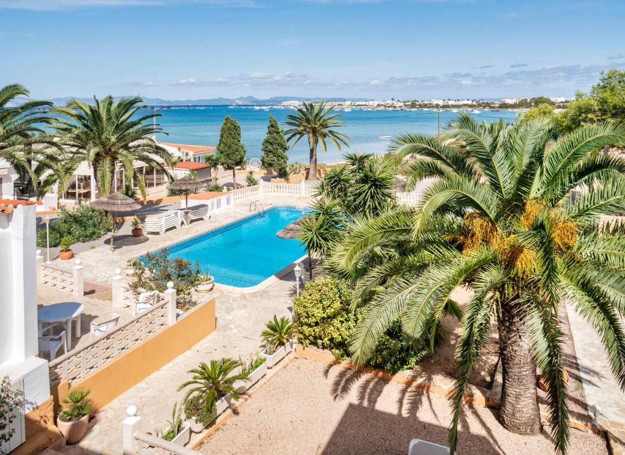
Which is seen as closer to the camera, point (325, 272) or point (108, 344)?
point (108, 344)

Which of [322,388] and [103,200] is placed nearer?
[322,388]

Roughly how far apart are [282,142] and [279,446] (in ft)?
106

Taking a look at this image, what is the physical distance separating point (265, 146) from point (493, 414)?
3227 centimetres

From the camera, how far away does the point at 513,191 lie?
752 centimetres

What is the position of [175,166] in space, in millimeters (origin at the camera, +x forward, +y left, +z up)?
(33344, 10108, 4502)

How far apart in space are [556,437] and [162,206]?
2517 cm

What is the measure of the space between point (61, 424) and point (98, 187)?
20.0m

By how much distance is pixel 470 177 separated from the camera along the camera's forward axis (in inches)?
325

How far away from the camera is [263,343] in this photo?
11414mm

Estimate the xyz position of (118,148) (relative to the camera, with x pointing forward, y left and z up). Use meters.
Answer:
(21.38, 9.19, 3.72)

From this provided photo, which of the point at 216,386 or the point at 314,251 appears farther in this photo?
the point at 314,251

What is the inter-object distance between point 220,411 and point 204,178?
2821 centimetres

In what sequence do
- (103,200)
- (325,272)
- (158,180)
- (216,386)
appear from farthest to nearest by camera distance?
(158,180)
(103,200)
(325,272)
(216,386)

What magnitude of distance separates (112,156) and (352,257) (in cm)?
1739

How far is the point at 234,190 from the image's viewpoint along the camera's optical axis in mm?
29922

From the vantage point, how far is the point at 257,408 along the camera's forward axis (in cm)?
901

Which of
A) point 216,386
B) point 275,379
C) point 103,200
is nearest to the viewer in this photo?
point 216,386

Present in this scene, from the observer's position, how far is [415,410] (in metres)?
9.02

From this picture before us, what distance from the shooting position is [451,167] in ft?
27.3

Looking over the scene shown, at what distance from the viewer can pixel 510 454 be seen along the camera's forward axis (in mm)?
7707

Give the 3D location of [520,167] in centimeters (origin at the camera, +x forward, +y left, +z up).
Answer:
(755, -348, 101)

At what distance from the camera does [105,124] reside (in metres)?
21.0
